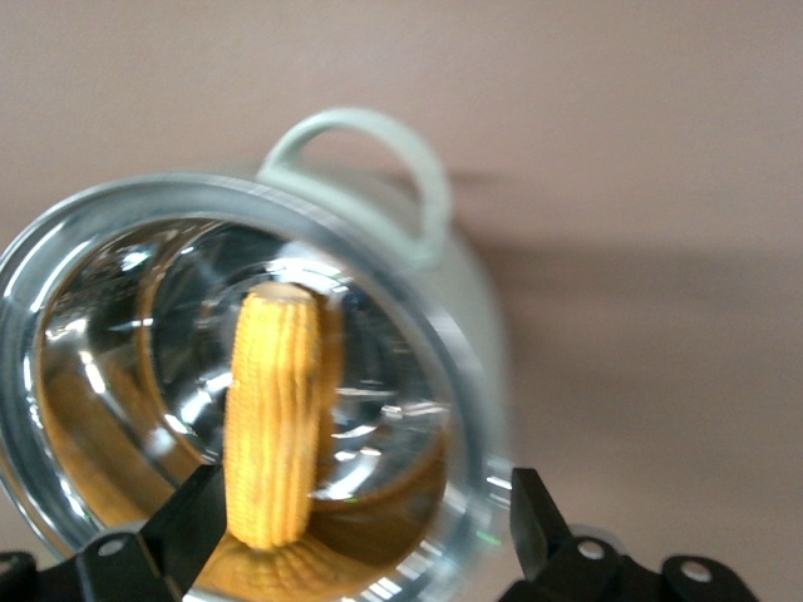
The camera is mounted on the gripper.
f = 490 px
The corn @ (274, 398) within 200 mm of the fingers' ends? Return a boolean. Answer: true
